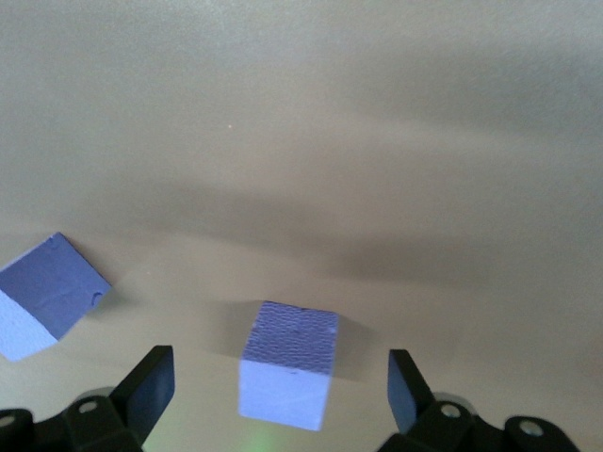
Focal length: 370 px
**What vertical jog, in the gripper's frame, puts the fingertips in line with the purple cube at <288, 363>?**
down: 2.9 cm

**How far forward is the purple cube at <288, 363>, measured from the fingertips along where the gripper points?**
6.6 cm

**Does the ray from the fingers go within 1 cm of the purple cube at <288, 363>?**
no

